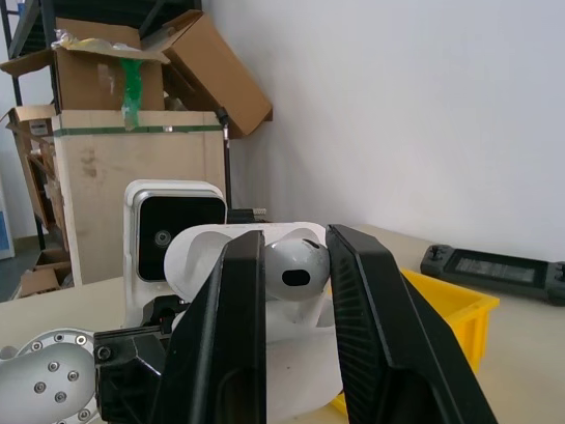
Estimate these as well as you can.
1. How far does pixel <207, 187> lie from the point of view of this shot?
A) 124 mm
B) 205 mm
B
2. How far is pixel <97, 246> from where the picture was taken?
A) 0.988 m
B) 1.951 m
A
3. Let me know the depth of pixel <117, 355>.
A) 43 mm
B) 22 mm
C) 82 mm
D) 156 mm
D
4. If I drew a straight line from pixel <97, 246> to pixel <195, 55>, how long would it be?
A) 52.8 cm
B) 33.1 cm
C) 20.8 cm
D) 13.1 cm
A
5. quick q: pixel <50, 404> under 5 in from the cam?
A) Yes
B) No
B
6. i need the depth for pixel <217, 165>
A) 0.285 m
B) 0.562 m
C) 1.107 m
C
